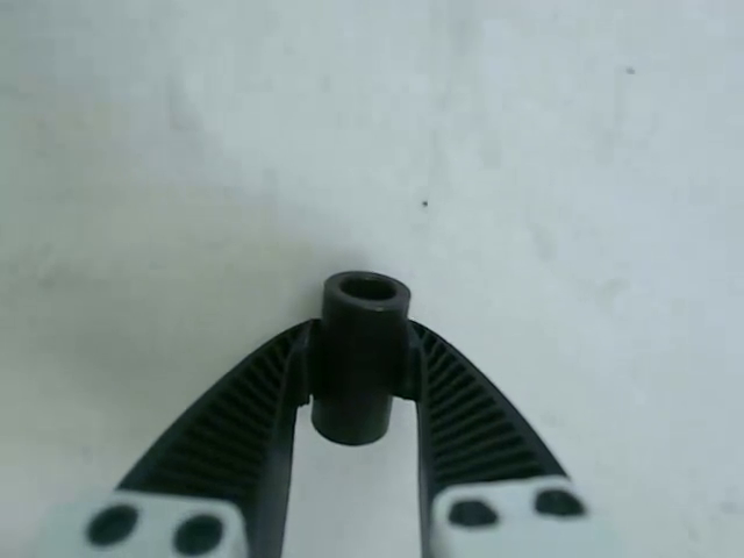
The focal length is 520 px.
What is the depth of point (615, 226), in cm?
11.9
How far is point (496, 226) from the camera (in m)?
0.119
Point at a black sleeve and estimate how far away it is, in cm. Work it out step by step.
Location: (357, 372)
Opposite edges: (365, 271), (365, 444)
Size in pixels = 444 - 271 = 173 px
Physical size ≈ 4.0 cm
Distance = focal length × physical size / size in pixels = 520 × 4.0 / 173 = 12.0 cm
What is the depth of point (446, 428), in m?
0.094
